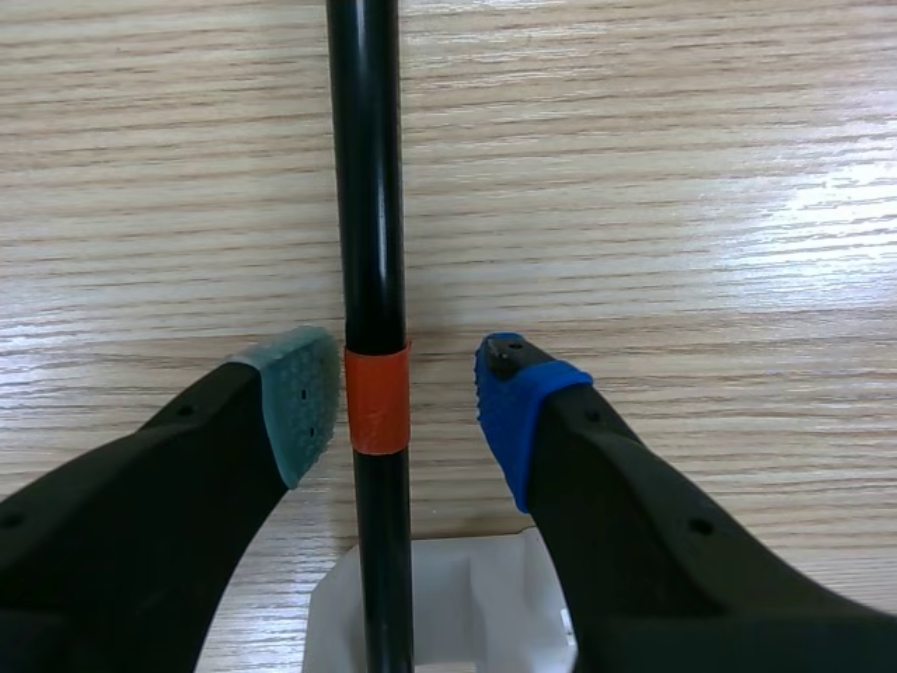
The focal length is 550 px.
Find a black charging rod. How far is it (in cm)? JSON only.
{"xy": [366, 168], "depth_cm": 8.9}
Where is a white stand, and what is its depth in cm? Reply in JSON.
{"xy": [463, 603], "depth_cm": 15.1}
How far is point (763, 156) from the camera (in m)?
0.12
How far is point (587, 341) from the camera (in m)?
0.14
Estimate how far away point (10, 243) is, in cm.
12.5
